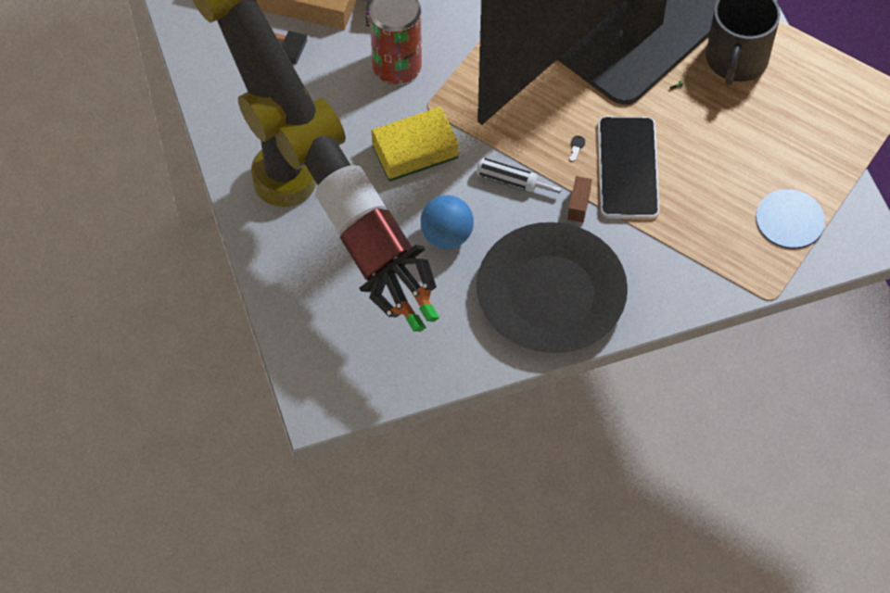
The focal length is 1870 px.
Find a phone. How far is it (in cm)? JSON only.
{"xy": [628, 168], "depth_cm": 238.1}
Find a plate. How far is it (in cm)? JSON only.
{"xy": [552, 287], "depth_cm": 230.1}
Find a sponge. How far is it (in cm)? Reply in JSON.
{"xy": [414, 144], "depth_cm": 236.8}
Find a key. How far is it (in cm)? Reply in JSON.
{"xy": [577, 145], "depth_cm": 240.4}
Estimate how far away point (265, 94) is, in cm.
220.4
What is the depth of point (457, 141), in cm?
237.2
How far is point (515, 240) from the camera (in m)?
2.321
